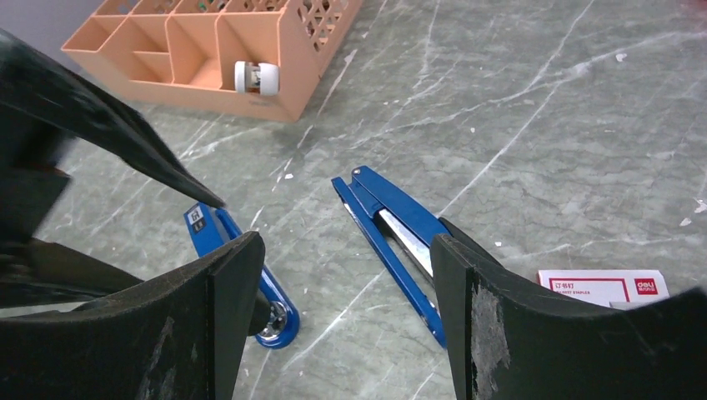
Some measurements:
Q: Taking depth into account, what's the distance between the point at (32, 111) and the point at (118, 287)?
A: 3.8 in
Q: am i right that the point at (118, 287) is further from camera than the point at (258, 384)
A: No
Q: Could you tell me how far apart the point at (233, 320) and the point at (372, 207) really are?
A: 6.9 in
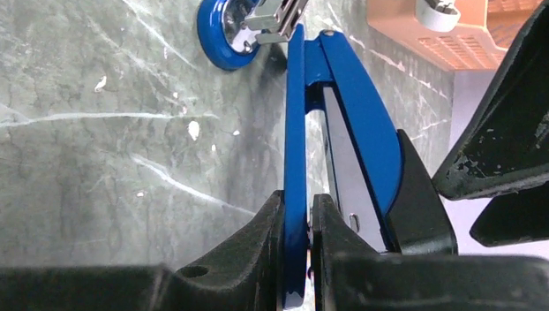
Q: Taking depth into account, what's the distance between the point at (36, 41) and the point at (127, 159)?
A: 2.0 in
Q: am i right that the point at (101, 246) is further from camera than the point at (459, 30)
A: No
Q: Could you tell me how far apart the point at (459, 30) and the point at (101, 246) really are?
A: 12.8 in
